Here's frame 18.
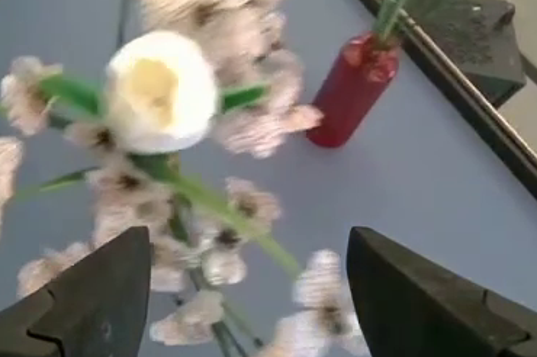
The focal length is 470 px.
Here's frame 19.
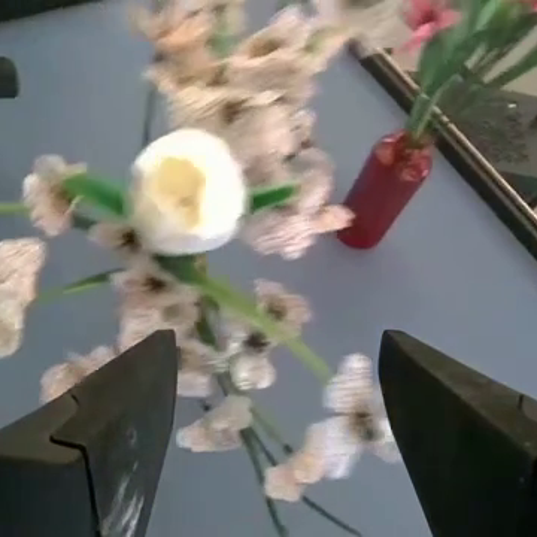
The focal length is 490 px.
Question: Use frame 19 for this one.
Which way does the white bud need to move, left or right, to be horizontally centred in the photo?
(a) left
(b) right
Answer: b

